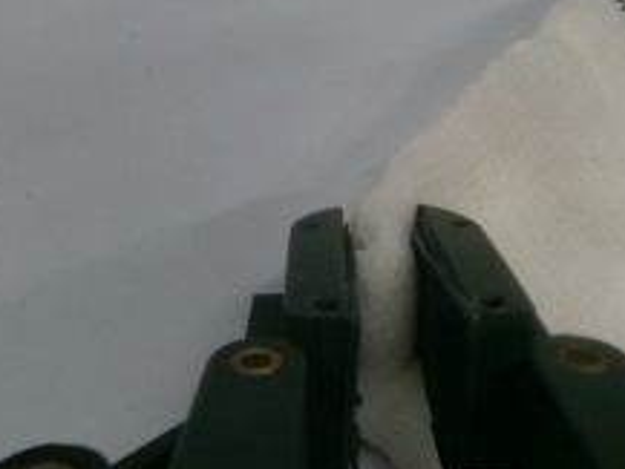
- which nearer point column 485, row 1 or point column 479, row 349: Point column 479, row 349.
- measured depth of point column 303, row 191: 12 cm.
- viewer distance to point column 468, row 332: 7 cm.
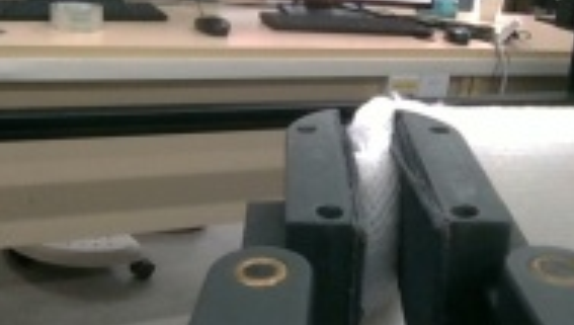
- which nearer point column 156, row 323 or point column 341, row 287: Point column 341, row 287.
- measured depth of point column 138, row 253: 184 cm.
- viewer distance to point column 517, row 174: 15 cm.
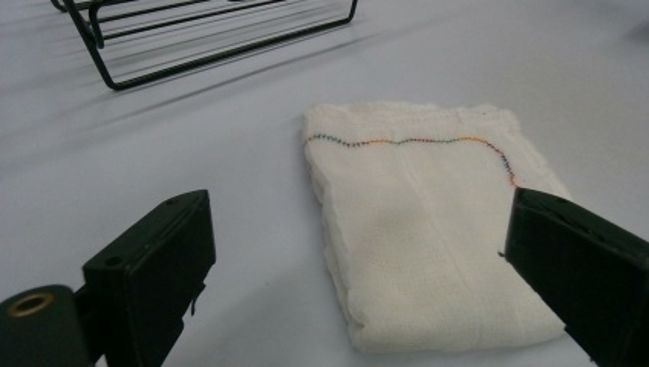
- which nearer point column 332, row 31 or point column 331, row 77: Point column 331, row 77.
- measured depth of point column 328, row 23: 28 cm.
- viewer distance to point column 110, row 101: 20 cm.
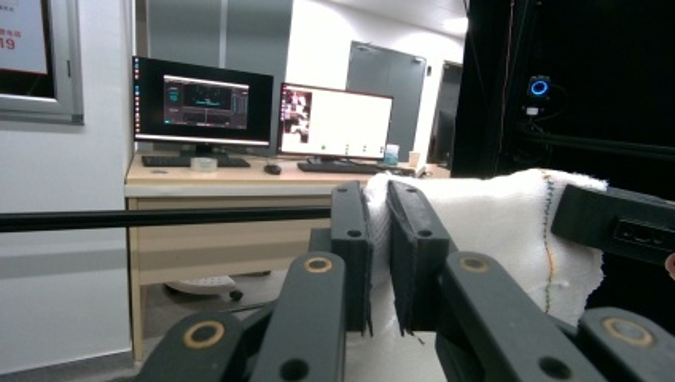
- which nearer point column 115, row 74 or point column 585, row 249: Point column 585, row 249.
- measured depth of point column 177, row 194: 123 cm.
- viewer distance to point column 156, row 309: 167 cm.
